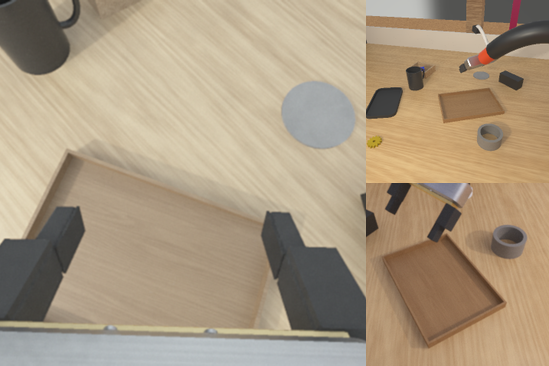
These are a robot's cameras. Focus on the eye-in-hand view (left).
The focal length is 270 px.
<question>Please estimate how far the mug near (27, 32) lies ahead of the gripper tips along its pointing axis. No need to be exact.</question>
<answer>241 mm</answer>
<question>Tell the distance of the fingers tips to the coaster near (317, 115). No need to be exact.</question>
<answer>320 mm</answer>
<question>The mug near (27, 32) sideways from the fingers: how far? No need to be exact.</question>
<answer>184 mm left</answer>
